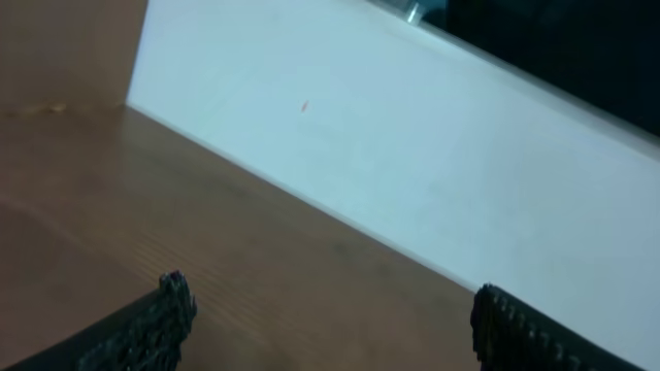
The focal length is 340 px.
### Give me the direct distance from the spot at (503, 237) to the spot at (95, 128). Report lengths in cm.
73.8 centimetres.

### Estimate the distance that separates the spot at (469, 291) and the spot at (545, 69). Report lengths in cm.
41.4 centimetres.

### Estimate the camera's range to the spot at (318, 102). Report lengths in cm.
60.4 centimetres.

